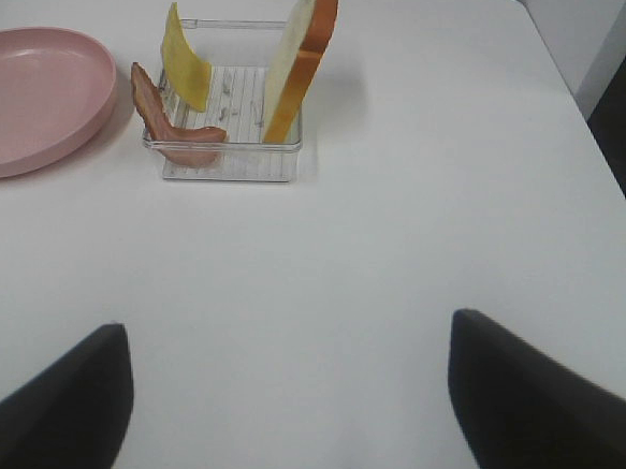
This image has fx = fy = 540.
To aim straight at the slice near (309, 27), how far up or down in the gripper's frame should the gripper travel?
5.9 centimetres up.
How big is the sideways gap from the hand to the slice near (309, 27), and which way?
2.8 centimetres to the right.
Robot, how far forward along the gripper's axis is the slice near (309, 27) from your fingertips?
34.2 centimetres.
